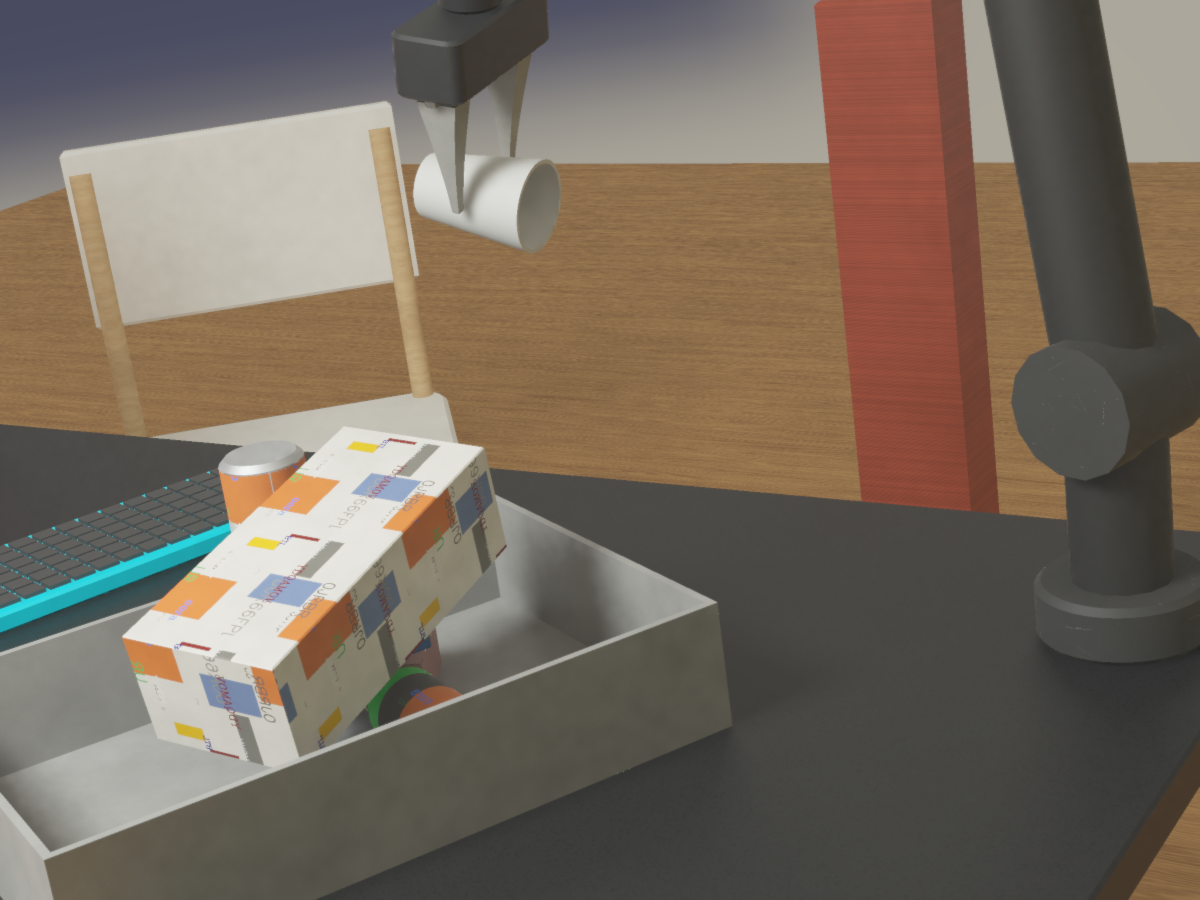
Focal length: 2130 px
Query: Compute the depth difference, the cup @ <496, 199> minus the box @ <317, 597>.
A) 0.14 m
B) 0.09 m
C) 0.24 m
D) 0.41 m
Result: D)
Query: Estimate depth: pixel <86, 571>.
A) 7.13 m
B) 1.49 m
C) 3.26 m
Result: B)
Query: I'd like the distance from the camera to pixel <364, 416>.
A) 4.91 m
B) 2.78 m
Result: B)
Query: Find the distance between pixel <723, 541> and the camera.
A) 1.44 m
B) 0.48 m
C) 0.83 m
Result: A)
